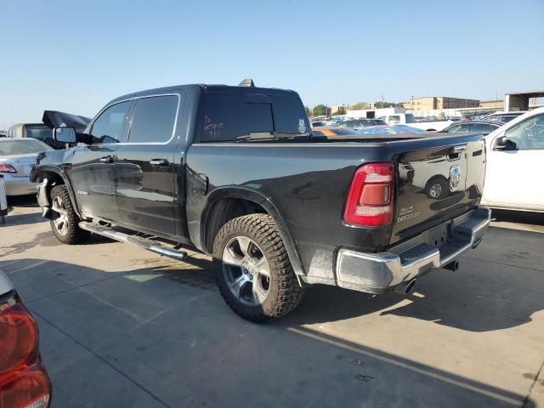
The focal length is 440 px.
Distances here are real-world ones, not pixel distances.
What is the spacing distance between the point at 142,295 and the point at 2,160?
6682mm

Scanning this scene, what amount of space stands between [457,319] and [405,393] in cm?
124

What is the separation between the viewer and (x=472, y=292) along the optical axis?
4.13 m

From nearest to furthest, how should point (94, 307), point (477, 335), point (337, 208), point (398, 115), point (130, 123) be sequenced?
point (337, 208), point (477, 335), point (94, 307), point (130, 123), point (398, 115)

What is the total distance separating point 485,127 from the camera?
45.2 feet

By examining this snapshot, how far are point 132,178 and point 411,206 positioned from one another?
9.33 feet

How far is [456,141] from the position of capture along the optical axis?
11.0ft

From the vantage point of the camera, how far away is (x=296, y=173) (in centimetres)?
300

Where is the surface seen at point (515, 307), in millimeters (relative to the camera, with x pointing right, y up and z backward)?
(2113, -896, -3814)

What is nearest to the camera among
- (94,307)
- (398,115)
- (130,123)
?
(94,307)

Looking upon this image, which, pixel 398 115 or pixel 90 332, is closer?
pixel 90 332

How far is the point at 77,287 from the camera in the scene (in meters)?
4.47

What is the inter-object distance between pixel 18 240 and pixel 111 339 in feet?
13.7

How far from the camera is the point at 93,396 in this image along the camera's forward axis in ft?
8.83

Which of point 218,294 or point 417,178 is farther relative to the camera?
point 218,294

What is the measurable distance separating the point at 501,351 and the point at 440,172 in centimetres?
133

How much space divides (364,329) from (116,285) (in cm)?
256

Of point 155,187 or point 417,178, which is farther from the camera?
point 155,187

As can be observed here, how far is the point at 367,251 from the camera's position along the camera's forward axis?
273 cm

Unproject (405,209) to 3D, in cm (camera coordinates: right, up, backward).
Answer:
(86, -4, -283)

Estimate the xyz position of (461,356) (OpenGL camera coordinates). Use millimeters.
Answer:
(1303, -1051, -3027)

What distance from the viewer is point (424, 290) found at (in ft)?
13.9

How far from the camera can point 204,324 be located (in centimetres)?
358
